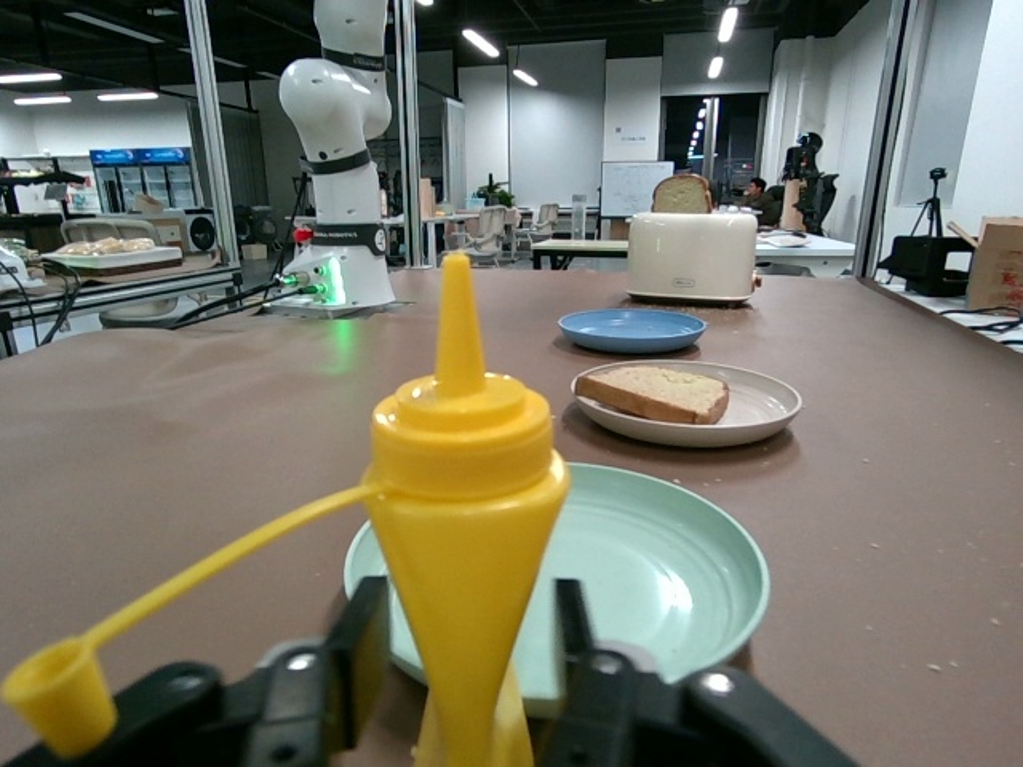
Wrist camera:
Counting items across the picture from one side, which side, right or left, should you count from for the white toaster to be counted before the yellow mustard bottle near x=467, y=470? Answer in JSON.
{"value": "right"}

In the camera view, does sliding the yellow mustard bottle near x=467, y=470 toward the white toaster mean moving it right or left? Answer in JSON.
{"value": "right"}

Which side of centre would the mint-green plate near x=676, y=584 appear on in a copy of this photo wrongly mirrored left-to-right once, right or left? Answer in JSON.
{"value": "left"}

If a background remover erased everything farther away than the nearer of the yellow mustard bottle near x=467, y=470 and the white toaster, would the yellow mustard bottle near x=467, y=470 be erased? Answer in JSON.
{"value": "no"}

